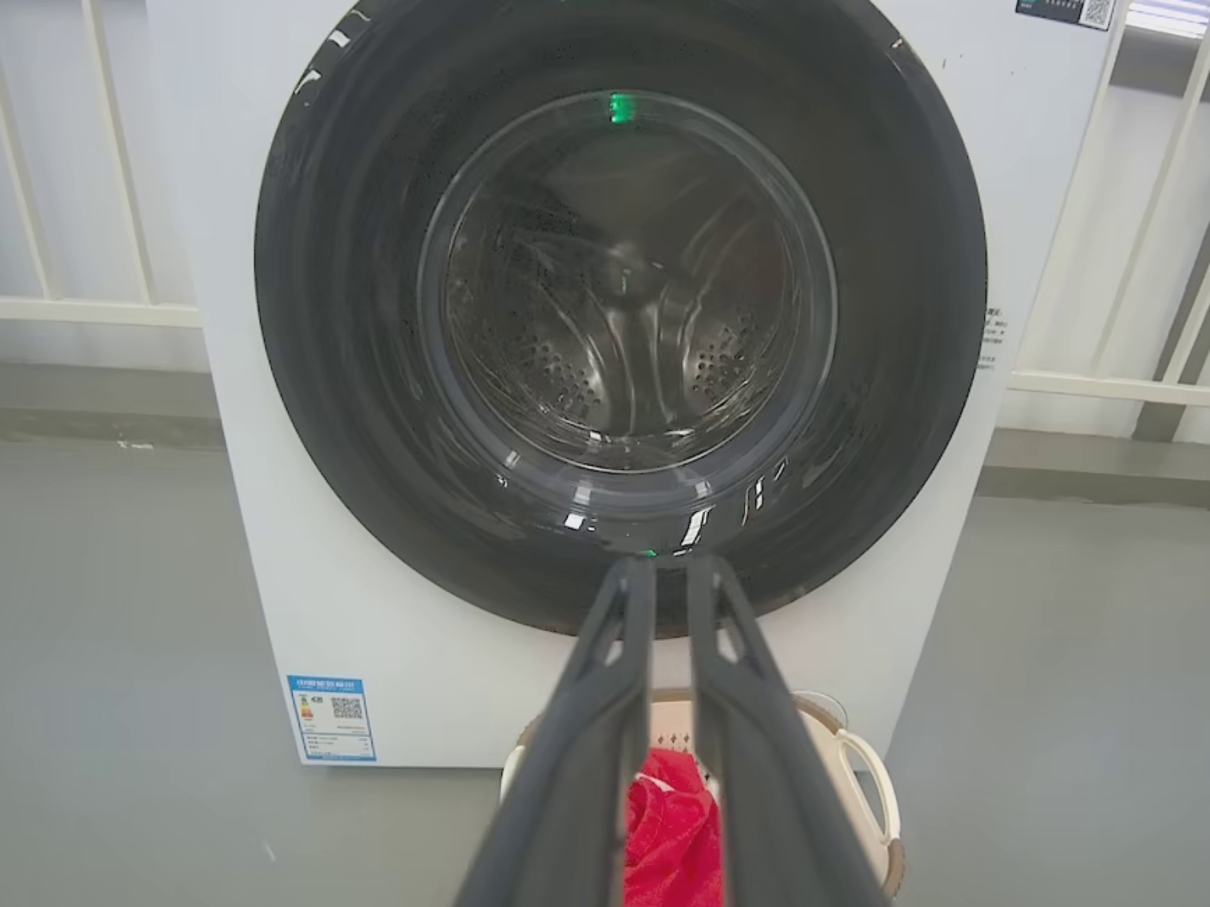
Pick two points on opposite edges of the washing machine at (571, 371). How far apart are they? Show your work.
True size ≈ 59.3 cm
Endpoints: (214, 371), (1005, 371)
Apparent size = 1005 - 214 = 791 px
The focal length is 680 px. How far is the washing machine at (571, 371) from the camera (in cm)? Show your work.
Depth = focal length * true size / apparent size = 680 * 59.3 / 791 = 51.0 cm
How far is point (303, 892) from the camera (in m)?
0.582
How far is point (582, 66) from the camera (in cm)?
40.0
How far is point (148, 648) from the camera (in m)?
0.835
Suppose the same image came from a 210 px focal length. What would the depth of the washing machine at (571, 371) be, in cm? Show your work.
Depth = focal length * true size / apparent size = 210 * 59.3 / 791 = 15.7 cm
